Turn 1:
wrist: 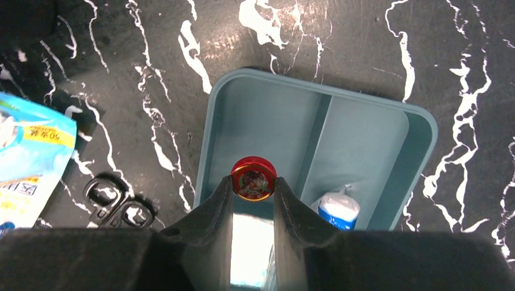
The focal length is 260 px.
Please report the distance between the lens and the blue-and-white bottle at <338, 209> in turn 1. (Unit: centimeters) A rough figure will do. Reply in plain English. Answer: Close to 20cm.
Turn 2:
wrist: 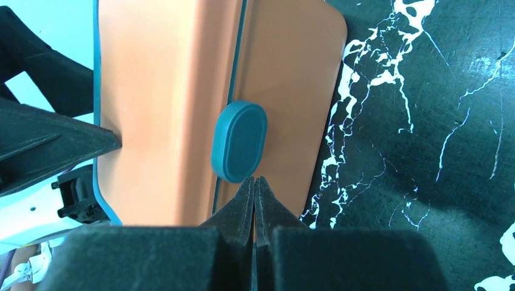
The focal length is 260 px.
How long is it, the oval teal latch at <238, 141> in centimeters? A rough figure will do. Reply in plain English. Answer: About 5cm.
